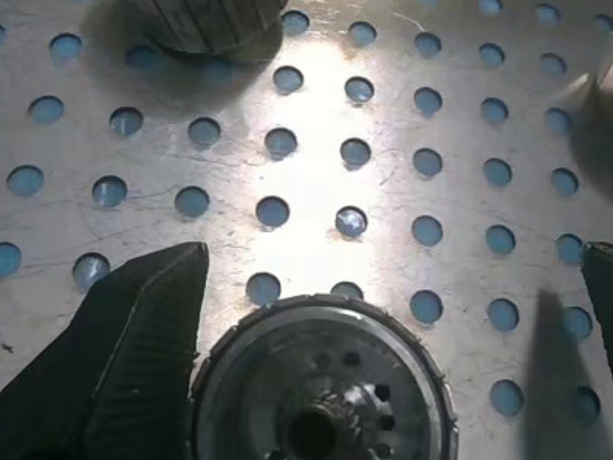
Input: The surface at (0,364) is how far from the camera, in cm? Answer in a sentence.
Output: The camera sees the surface at (0,364) at a depth of 10.0cm.
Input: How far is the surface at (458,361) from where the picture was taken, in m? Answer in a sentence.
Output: In this image, the depth of the surface at (458,361) is roughly 0.106m.
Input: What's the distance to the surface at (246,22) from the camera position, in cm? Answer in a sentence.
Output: The depth of the surface at (246,22) is 11.6cm.
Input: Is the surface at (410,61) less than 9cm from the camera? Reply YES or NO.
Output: NO
